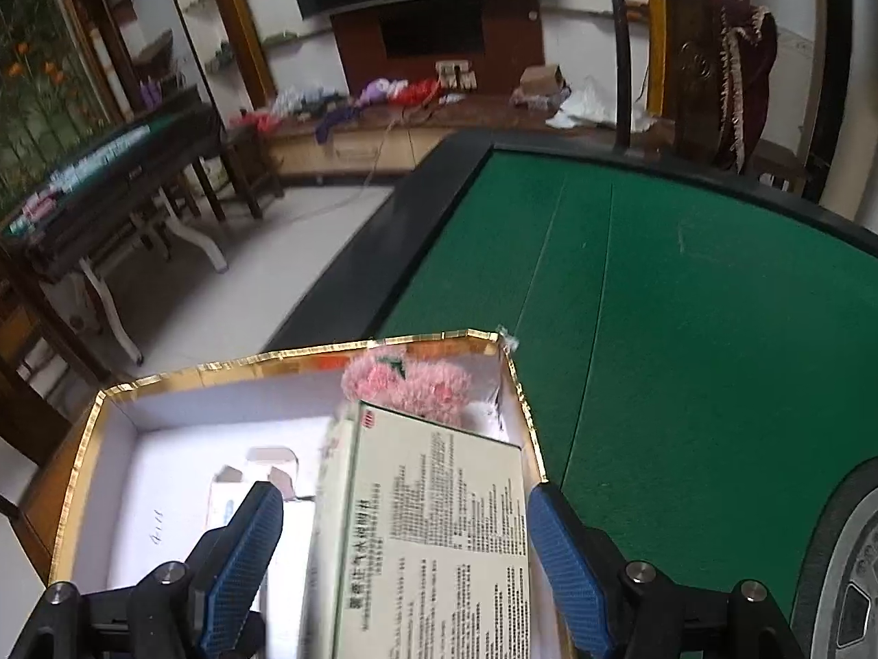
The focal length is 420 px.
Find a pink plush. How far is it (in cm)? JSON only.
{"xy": [381, 376], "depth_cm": 18.8}
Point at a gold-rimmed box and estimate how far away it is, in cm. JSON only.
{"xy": [156, 441], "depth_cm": 22.6}
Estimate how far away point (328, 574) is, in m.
0.113
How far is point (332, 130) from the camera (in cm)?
180.9
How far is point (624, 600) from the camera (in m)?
0.064
